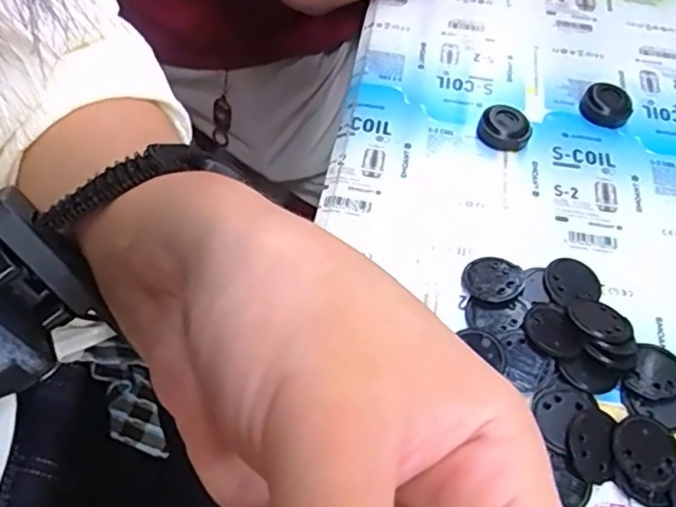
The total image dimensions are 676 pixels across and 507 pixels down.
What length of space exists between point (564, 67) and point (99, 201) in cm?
33.6

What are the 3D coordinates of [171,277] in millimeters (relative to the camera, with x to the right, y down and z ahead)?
(-35, 5, 131)

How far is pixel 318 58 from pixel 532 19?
0.305 meters

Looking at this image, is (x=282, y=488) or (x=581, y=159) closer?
(x=282, y=488)

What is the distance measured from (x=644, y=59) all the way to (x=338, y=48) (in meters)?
0.372

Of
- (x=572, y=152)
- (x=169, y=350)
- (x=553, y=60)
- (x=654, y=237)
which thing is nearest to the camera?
(x=169, y=350)

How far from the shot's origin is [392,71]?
390mm

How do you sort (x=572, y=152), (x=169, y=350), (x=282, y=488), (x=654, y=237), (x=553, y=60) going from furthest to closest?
(x=553, y=60) > (x=572, y=152) > (x=654, y=237) > (x=169, y=350) > (x=282, y=488)

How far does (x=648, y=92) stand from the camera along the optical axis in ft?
1.251

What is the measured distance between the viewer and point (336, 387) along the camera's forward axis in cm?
9.0

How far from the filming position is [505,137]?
0.347 meters

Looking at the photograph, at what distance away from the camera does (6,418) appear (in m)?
0.280

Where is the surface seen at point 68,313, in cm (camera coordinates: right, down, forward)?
(-7.1, 1.6, 16.3)

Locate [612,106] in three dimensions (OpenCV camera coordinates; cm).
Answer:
(16.9, -9.0, 35.7)

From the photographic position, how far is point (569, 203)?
1.084ft

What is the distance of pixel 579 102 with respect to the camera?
0.373m

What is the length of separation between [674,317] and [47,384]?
0.319 meters

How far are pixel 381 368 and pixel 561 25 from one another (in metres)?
0.405

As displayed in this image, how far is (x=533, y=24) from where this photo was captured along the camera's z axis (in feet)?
1.378

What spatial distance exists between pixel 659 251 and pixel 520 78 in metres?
0.149

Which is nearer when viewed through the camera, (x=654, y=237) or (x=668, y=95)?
(x=654, y=237)

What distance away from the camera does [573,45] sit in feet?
1.330

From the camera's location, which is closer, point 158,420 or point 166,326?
point 166,326
